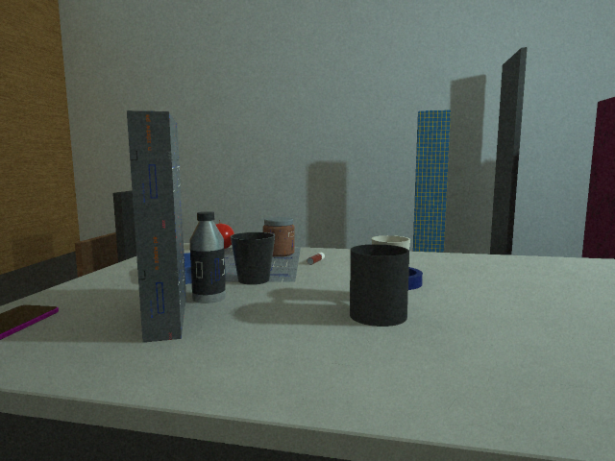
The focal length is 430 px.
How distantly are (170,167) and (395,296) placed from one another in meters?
0.369

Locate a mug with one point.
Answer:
(379, 284)

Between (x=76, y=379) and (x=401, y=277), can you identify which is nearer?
(x=76, y=379)

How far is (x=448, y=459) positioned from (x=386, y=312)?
0.275m

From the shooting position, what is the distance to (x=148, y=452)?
1.305m

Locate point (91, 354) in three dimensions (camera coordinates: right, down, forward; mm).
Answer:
(-279, 161, 556)

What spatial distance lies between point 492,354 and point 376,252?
241 millimetres

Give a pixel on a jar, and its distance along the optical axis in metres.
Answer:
(282,234), 1.099 metres

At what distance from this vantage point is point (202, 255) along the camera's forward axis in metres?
0.740

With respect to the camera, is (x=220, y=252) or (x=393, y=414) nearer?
(x=393, y=414)

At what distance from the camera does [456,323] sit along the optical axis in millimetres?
658

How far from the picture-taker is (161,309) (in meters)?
0.591

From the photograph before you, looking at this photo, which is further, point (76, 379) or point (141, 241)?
point (141, 241)

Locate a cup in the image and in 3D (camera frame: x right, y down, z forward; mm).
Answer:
(253, 256), at (-107, 52, 847)

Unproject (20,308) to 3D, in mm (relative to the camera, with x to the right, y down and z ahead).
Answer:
(-471, 129, 706)

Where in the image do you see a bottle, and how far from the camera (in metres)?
(207, 260), 0.742 metres

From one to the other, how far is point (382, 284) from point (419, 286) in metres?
0.233

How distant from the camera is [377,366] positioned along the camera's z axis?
52.2 centimetres

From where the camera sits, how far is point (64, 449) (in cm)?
131.9

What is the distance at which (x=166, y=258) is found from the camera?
1.908 ft

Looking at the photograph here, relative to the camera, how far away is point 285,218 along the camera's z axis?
1.139 m
